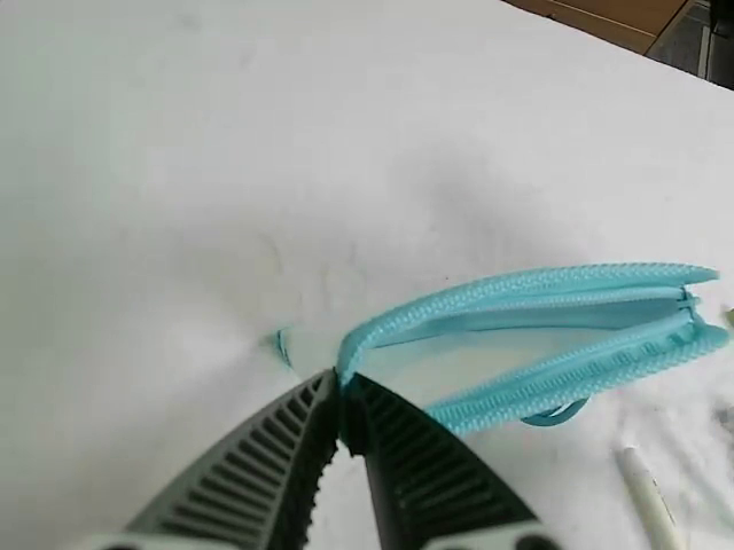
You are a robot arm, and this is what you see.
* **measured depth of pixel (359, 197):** 14.8in
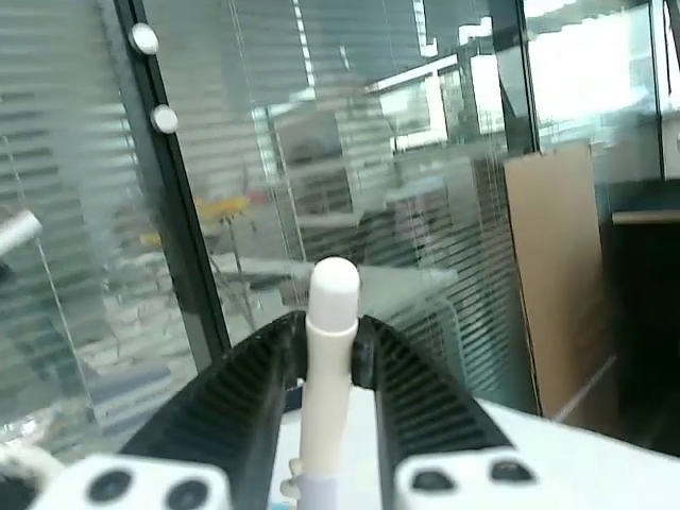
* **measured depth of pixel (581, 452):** 19.0in
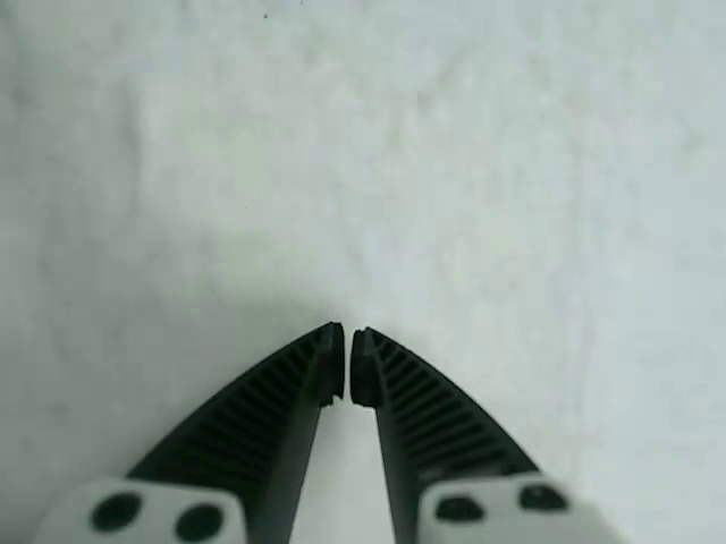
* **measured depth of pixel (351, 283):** 5.4in
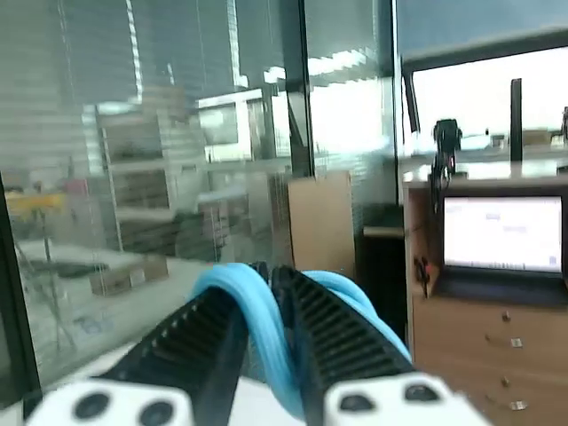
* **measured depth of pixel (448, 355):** 46.4in
